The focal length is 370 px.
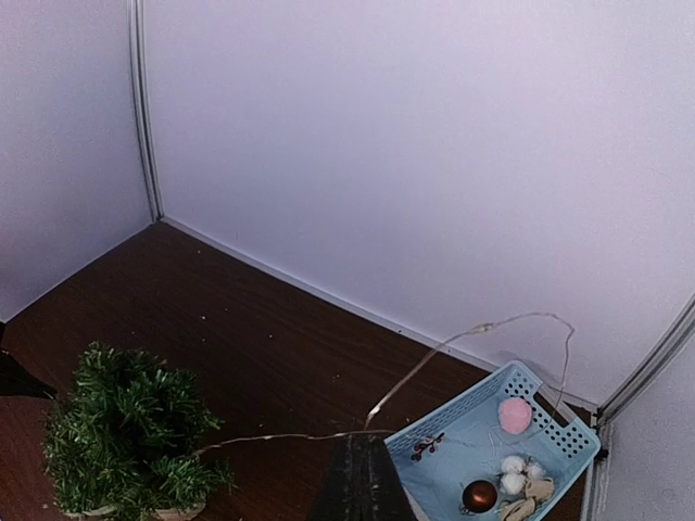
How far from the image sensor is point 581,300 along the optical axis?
0.511 metres

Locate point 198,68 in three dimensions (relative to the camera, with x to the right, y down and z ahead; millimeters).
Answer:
(-317, -387, 641)

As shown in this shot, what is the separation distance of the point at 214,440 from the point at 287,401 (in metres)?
0.131

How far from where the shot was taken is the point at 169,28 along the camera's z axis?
0.619 metres

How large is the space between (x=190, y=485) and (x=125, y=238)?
0.832 m

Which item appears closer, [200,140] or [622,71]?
[622,71]

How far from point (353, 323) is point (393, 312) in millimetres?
82

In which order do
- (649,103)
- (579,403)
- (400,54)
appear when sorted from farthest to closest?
(579,403) → (400,54) → (649,103)

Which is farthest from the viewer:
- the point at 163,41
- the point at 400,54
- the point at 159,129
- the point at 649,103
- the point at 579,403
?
the point at 159,129

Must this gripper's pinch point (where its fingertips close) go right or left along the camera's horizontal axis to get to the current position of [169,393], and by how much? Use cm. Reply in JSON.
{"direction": "left", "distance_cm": 16.4}

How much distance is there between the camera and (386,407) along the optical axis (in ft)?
1.813

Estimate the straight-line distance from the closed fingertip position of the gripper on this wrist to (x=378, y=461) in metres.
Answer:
0.017

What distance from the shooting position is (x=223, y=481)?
275mm

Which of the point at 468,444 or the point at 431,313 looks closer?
the point at 468,444

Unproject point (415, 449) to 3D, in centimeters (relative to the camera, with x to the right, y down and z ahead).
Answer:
(9.1, 28.1, 48.5)

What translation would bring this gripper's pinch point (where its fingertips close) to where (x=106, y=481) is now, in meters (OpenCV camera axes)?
(-0.200, 0.126, 0.121)

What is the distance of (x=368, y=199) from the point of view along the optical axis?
0.613 m

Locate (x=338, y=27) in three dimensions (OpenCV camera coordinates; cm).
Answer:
(-2.2, -34.9, 48.5)

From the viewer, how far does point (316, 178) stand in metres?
0.642

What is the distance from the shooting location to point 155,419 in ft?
0.844

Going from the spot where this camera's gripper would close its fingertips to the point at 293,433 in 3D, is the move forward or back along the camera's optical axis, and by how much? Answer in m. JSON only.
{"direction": "forward", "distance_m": 0.406}

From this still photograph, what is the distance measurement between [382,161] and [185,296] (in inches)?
18.41

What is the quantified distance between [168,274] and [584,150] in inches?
31.59

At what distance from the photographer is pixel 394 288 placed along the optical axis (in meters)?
0.681

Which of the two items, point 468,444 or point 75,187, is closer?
point 468,444

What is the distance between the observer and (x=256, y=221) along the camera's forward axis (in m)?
0.768

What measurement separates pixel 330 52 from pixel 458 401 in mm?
556
